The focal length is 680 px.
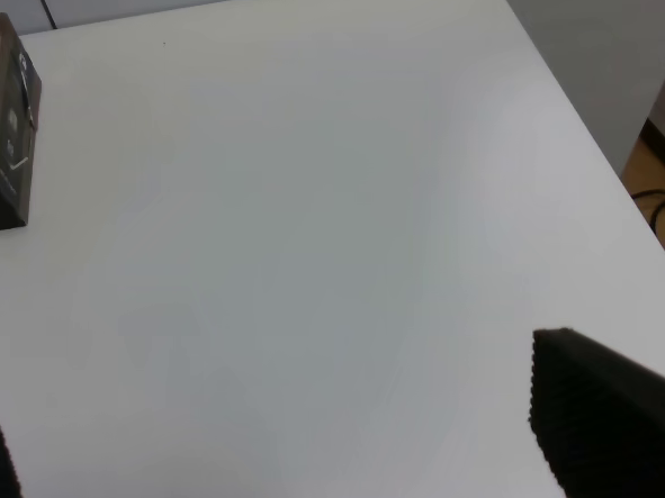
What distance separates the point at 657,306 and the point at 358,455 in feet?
0.56

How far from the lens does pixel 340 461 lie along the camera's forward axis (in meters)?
0.30

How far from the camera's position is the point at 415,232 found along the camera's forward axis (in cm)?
38.1

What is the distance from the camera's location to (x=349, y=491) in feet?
0.95

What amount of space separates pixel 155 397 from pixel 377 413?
0.10m

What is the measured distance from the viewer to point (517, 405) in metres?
0.32

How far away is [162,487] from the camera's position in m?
0.29

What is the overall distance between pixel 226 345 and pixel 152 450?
2.35 inches

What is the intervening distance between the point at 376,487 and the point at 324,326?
8.4 centimetres

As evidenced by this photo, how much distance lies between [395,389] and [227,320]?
3.65 inches

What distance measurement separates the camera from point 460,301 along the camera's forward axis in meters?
0.35

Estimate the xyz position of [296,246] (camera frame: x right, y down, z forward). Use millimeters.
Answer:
(-20, -1, 380)

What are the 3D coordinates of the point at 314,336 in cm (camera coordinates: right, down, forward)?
(-0.9, 4.4, 34.0)

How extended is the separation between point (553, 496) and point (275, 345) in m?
0.14

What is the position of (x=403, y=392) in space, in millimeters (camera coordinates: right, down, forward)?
(33, 67, 318)

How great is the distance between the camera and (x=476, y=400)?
0.32 m

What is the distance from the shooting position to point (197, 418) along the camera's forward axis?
0.32 meters

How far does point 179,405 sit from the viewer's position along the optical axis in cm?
32.0
